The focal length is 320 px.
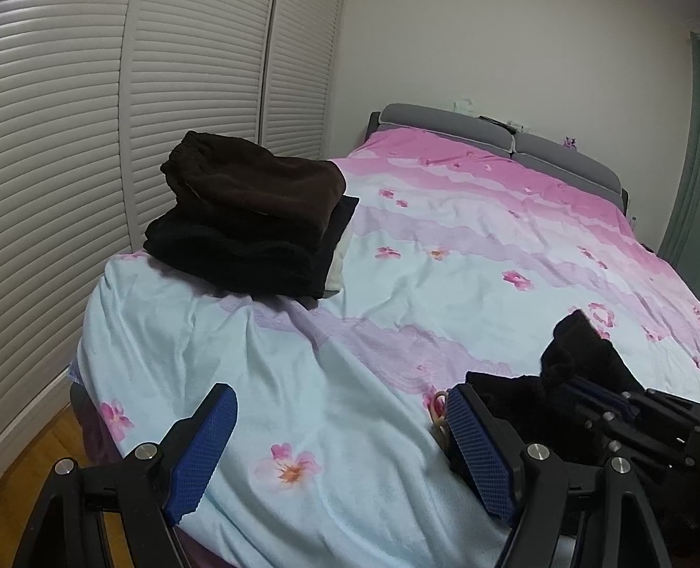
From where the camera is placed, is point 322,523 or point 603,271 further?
point 603,271

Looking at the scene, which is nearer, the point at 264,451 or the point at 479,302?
the point at 264,451

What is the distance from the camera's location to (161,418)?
293 millimetres

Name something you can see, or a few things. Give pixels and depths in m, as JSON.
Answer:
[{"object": "bedspread", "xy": [449, 272], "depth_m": 0.553}]

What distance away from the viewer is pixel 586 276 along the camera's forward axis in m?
0.602

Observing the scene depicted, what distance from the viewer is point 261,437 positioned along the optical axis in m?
0.264

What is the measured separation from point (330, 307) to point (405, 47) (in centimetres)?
236.0

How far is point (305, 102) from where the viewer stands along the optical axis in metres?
1.944

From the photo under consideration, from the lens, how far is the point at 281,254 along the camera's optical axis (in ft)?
1.316

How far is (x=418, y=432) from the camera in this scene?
25.7 cm

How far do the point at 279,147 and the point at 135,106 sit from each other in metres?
1.119

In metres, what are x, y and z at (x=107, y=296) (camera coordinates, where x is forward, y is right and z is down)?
(0.348, -0.334, 0.011)

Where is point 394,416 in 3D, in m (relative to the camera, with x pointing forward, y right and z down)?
(0.278, 0.042, 0.123)

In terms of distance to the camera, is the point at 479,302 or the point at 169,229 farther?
the point at 479,302

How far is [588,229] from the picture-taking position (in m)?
0.959

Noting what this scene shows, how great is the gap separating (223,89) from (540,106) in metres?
2.091

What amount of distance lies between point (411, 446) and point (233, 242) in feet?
1.060

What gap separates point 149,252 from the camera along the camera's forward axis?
1.356 ft
